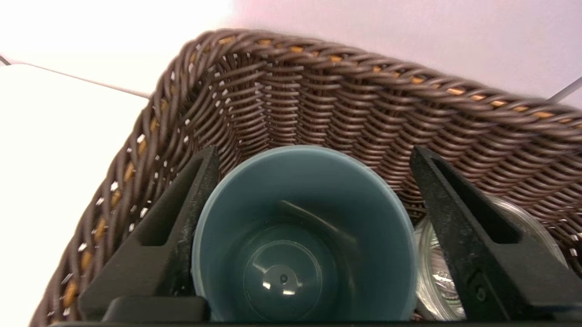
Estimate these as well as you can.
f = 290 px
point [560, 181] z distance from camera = 7.2 in
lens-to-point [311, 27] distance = 6.5 in
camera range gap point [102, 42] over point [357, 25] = 2.4 in
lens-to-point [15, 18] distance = 8.8 in
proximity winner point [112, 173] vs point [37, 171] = Point [112, 173]
